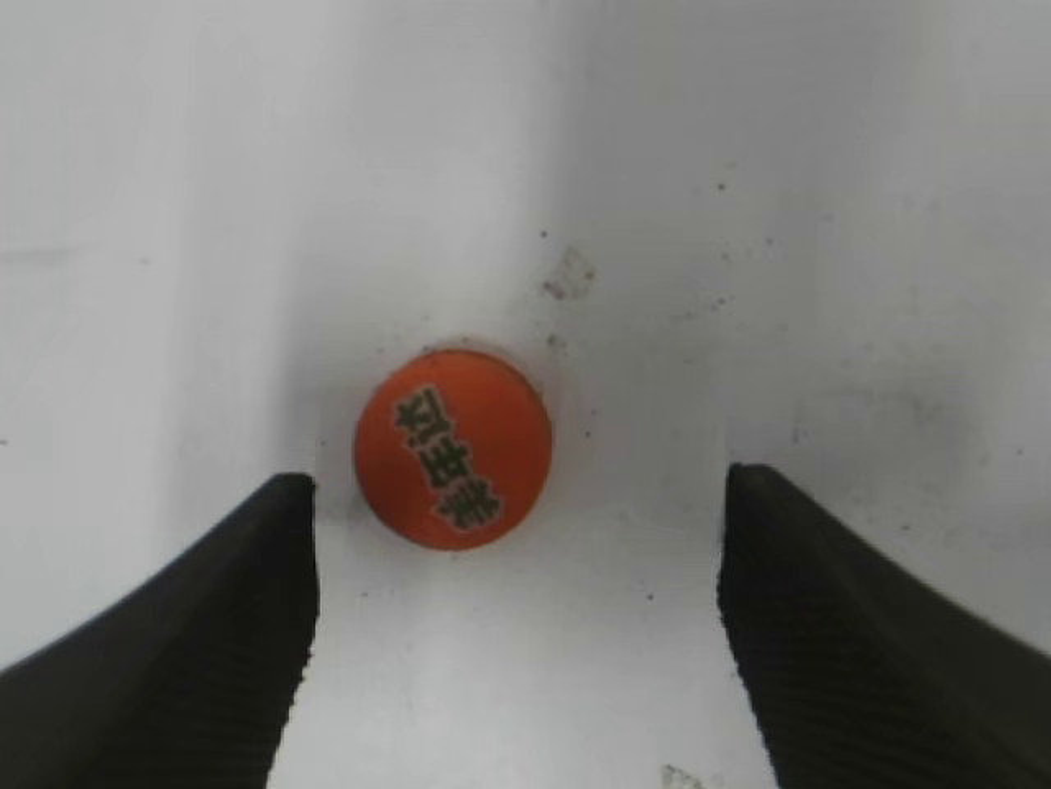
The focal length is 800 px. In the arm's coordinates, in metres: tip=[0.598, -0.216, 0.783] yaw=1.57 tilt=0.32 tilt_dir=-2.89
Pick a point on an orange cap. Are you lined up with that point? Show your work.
Orange cap: pixel (452, 447)
Going straight down, the gripper lands at: (521, 533)
Gap right in the picture ≈ -0.009 m
Gap up in the picture ≈ 0.014 m
Picture right, in the arm's axes = (cos(yaw), sin(yaw)) = (cos(1.57), sin(1.57)) = (0.001, 1.000)
Picture up, in the arm's axes = (-sin(yaw), cos(yaw)) = (-1.000, 0.001)
Move = gap right × picture right + gap up × picture up = -0.009 × (0.001, 1.000) + 0.014 × (-1.000, 0.001) = (-0.014, -0.009) m
New position = tip + move = (0.598, -0.216) + (-0.014, -0.009) = (0.584, -0.225) m
Distance to move = √((-0.014)² + (-0.009)²) = 0.017 m
Lined up (within 0.02 m)? 0.017 < 0.02, so yes
